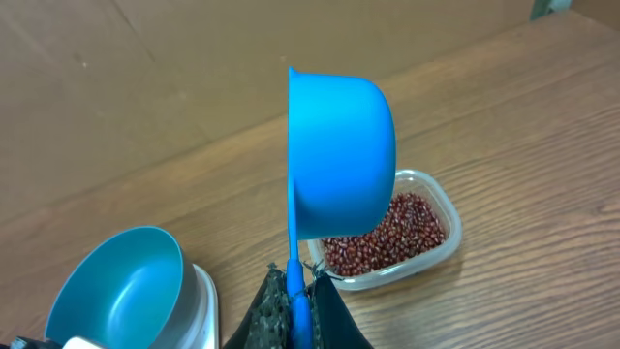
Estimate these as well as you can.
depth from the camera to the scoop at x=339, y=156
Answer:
4.4 in
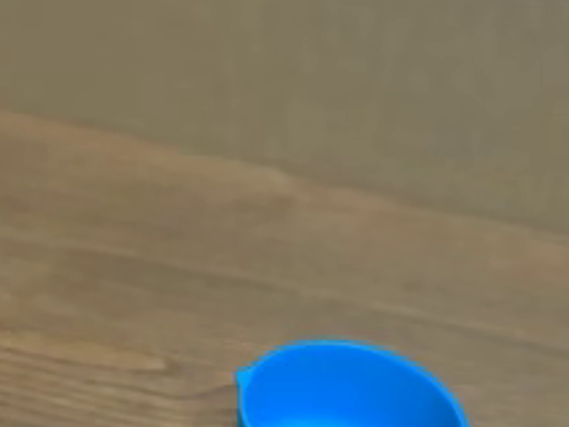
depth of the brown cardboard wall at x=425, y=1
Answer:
22.5 in
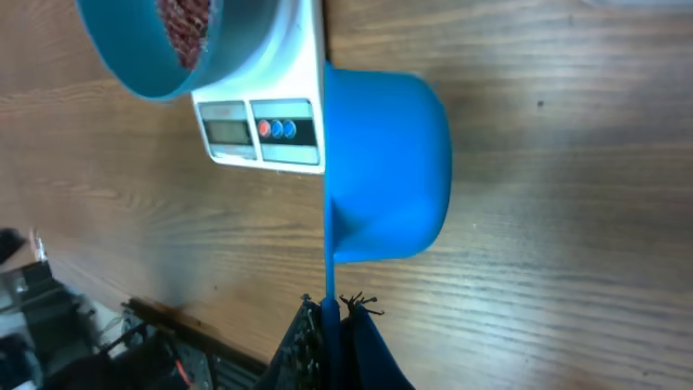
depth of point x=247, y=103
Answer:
12.1 in
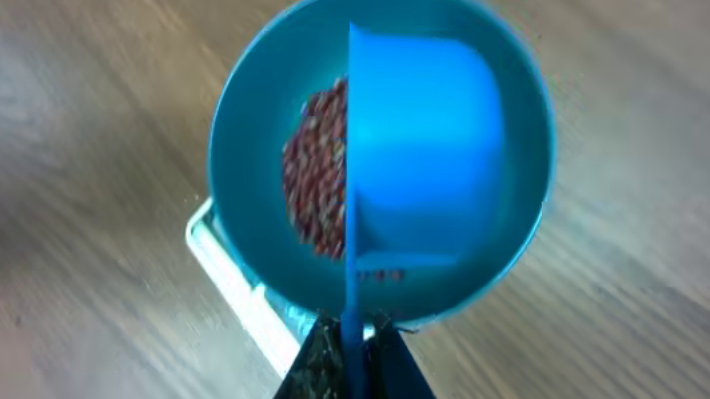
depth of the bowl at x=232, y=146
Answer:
9.4 in
